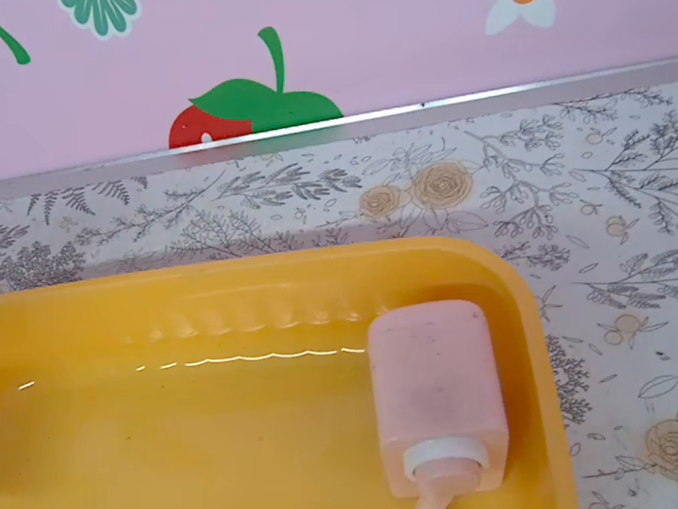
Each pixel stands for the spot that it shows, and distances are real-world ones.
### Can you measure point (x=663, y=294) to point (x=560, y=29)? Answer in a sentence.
Taking depth into account, point (x=663, y=294) and point (x=560, y=29) are 19.5 cm apart.

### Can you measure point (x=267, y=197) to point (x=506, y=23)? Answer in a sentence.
Taking depth into account, point (x=267, y=197) and point (x=506, y=23) are 19.4 cm apart.

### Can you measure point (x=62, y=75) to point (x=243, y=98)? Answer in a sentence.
Taking depth into account, point (x=62, y=75) and point (x=243, y=98) are 14.4 cm apart.

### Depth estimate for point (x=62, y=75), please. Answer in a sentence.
Relative to the camera, point (x=62, y=75) sits at a depth of 49.9 cm.

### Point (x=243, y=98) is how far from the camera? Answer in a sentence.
Measured from the camera, point (x=243, y=98) is 51.7 cm away.

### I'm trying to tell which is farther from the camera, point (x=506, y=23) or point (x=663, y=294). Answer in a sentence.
Comparing point (x=506, y=23) with point (x=663, y=294), the object at greater depth is point (x=506, y=23).

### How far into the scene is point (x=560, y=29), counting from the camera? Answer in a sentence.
From where the picture was taken, point (x=560, y=29) is about 47.9 cm away.

